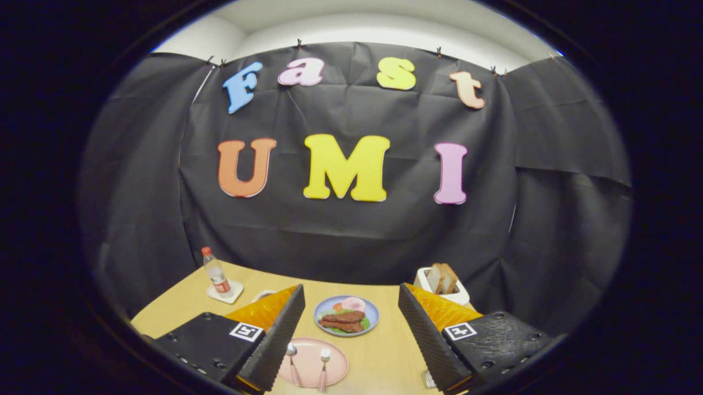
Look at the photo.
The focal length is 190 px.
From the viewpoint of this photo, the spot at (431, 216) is 76.7cm away.
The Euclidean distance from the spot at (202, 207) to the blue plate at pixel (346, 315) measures 91.1cm.
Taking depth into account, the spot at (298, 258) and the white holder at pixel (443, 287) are 62.5cm apart.
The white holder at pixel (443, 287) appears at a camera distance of 41.8cm.
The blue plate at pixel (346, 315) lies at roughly 44.8cm from the camera.
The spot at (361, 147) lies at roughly 77.2cm from the camera.
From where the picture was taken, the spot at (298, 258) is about 79.0cm away.
